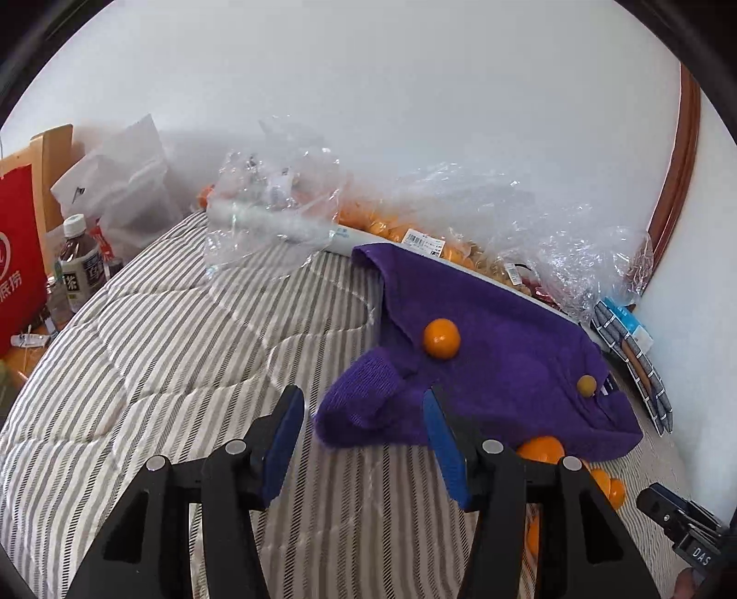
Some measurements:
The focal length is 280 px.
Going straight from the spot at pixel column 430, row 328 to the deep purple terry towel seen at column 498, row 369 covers 3 in.
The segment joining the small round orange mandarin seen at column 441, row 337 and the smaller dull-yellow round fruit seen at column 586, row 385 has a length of 8 in.
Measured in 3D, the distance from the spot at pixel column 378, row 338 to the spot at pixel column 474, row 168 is 14 in.
